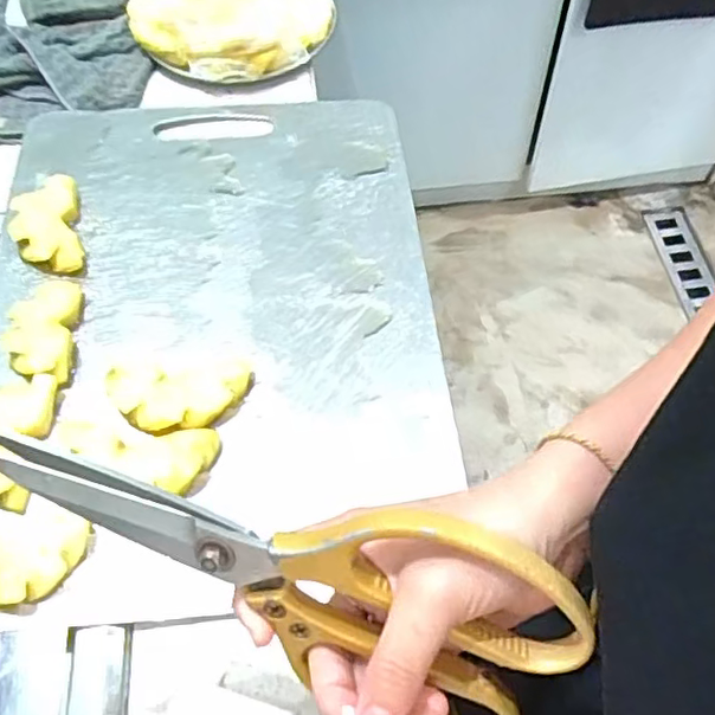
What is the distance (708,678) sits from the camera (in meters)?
0.197

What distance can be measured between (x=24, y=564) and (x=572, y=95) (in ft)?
3.908

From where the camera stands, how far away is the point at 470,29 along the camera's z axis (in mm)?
1295

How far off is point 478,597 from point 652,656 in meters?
0.054

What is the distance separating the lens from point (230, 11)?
0.553m

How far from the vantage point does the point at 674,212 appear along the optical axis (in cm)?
147.6

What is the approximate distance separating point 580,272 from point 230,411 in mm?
1147

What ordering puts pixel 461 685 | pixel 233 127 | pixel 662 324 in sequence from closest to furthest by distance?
pixel 461 685 < pixel 233 127 < pixel 662 324

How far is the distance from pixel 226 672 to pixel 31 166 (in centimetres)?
37.5

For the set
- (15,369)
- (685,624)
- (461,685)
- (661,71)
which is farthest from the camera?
(661,71)

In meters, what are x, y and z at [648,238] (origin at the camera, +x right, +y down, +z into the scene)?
(0.587, -0.240, 1.455)

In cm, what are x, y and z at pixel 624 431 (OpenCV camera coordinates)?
(9.7, 2.7, 25.9)

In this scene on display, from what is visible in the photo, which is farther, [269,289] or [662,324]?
[662,324]

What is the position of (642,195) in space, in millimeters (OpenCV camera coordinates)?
(582, -330, 1477)

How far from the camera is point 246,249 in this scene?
472 mm

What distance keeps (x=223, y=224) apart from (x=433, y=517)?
0.310 m

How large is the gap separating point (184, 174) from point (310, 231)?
0.348 feet

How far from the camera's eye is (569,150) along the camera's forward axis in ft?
4.509

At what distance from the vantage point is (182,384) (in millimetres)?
403

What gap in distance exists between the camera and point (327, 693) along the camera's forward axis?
24.7 cm

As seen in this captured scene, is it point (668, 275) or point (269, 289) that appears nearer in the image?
point (269, 289)

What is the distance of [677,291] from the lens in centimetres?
139.0
